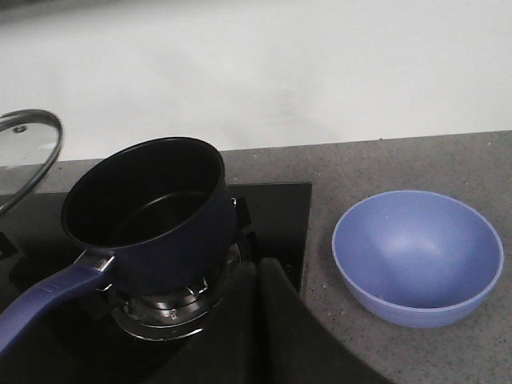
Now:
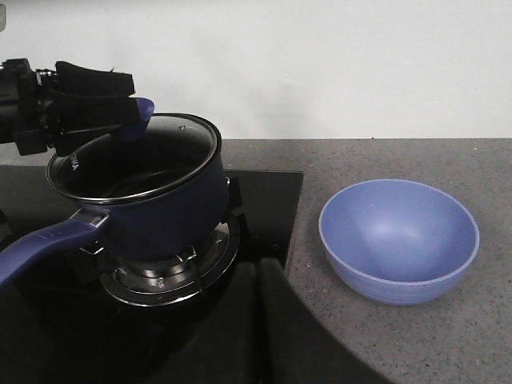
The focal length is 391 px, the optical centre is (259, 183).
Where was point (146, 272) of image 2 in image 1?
[158, 304]
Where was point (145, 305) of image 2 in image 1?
[159, 339]
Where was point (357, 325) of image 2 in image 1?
[380, 349]
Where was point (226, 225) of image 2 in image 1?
[235, 245]
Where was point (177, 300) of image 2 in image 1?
[191, 333]
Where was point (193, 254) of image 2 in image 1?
[204, 286]
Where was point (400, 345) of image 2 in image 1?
[426, 370]
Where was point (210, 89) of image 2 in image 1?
[209, 101]
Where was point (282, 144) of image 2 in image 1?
[287, 152]
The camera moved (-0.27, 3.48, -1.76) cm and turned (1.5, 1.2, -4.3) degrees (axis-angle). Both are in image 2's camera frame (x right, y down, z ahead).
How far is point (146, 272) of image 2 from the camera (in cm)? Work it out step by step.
Same point in image 1: (158, 304)
Lens distortion: small
With the camera's turn undone = (158, 304) rotated by (-1.5, -1.2, 4.3) degrees = (139, 308)
Shift in y = 308 − 272 = 36 px
Pixels from centre = 308 − 183 = 125 px
Depth = (focal length × move down − pixels from centre × move ahead) ÷ shift = (391 × 3.48 − 125 × (-1.76)) ÷ 36 = (1360.68 − (-220)) ÷ 36 = 1580.68 ÷ 36 = 43.9 cm
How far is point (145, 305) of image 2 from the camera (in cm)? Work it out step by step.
Same point in image 1: (159, 339)
Lens distortion: small
With the camera's turn undone = (159, 339) rotated by (-1.5, -1.2, 4.3) degrees = (137, 344)
Shift in y = 344 − 305 = 39 px
Pixels from centre = 344 − 183 = 161 px
Depth = (focal length × move down − pixels from centre × move ahead) ÷ shift = (391 × 3.48 − 161 × (-1.76)) ÷ 39 = (1360.68 − (-283.36)) ÷ 39 = 1644.04 ÷ 39 = 42.2 cm
